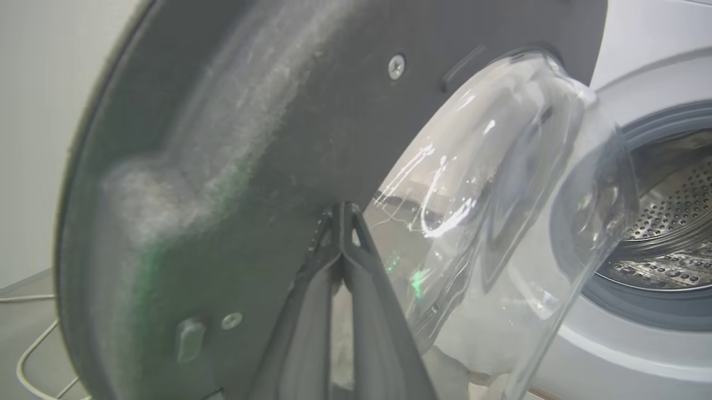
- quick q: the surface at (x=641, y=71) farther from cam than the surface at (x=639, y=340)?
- No.
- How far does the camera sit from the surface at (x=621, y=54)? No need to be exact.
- 31 cm.
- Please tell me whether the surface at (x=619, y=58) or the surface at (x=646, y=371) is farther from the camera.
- The surface at (x=646, y=371).
